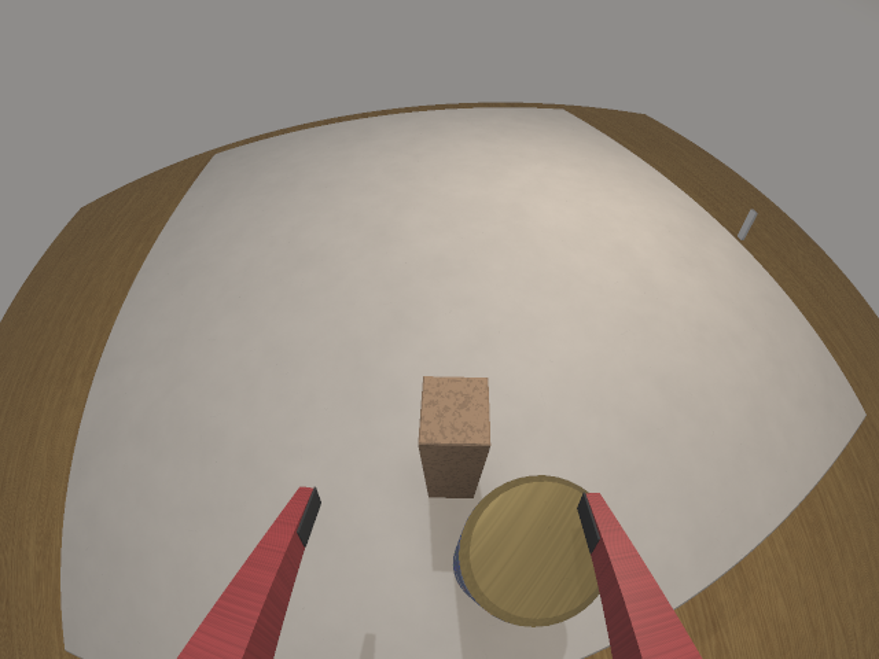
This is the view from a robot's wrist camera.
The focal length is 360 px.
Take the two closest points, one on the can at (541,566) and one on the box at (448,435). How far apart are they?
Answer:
20mm.
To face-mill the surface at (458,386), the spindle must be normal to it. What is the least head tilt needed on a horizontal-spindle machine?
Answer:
90 deg.
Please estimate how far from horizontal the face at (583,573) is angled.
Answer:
0 deg.
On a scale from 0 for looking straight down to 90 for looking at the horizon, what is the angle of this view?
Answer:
40 deg.
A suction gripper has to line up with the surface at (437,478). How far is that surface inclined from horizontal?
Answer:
90 deg.
